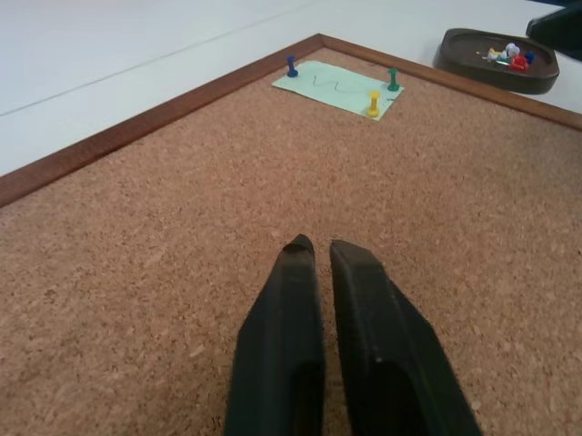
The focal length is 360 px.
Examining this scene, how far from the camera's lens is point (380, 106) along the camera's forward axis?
219mm

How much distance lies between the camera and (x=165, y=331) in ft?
0.370

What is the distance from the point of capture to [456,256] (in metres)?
0.138

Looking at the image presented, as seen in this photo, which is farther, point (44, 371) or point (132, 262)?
point (132, 262)

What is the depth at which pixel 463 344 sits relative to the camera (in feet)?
0.372

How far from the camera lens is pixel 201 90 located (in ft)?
0.721

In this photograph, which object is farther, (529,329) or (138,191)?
(138,191)

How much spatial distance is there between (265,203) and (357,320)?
0.095 meters

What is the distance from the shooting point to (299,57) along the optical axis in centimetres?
26.6

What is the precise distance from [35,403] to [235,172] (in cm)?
11.2

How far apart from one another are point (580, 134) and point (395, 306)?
0.685ft

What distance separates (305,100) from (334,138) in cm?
4.4

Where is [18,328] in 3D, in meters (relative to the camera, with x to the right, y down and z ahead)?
(-0.085, 0.034, 0.112)

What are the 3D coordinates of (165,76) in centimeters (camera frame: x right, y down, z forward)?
(-9.1, -10.6, 26.1)

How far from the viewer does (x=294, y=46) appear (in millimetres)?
275

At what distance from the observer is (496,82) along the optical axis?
0.867 feet

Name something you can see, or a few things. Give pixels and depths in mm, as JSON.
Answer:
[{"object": "dark tray", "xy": [496, 61], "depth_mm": 271}]

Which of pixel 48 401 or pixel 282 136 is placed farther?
pixel 282 136
